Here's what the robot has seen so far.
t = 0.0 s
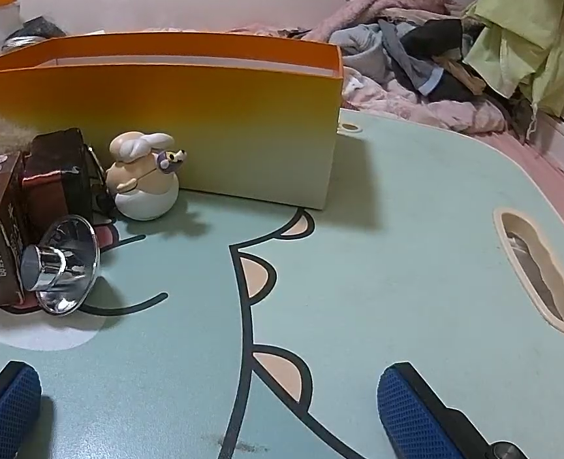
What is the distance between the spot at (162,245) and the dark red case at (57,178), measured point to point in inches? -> 2.1
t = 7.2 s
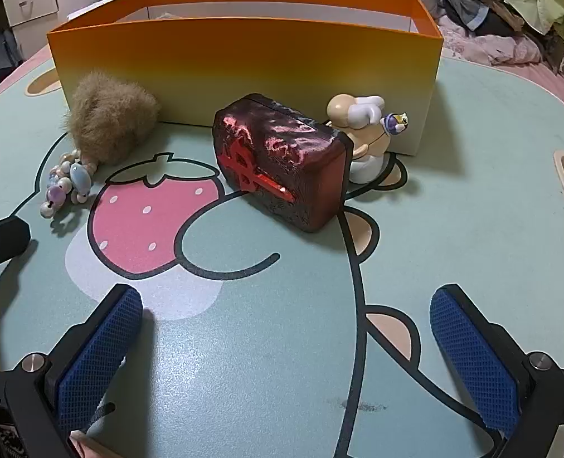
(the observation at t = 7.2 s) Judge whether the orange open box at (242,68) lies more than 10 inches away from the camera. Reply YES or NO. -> NO.
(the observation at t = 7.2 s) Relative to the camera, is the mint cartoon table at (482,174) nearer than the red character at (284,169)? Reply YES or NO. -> NO.
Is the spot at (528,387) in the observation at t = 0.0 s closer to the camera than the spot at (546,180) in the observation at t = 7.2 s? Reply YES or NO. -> YES.
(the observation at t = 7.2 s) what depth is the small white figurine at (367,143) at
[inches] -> 5.3
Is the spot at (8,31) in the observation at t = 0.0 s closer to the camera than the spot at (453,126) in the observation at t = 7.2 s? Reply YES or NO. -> NO.
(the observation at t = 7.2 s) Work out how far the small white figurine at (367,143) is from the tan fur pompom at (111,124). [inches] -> 4.5
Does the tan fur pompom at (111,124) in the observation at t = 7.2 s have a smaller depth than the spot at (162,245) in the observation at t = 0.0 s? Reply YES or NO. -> YES.
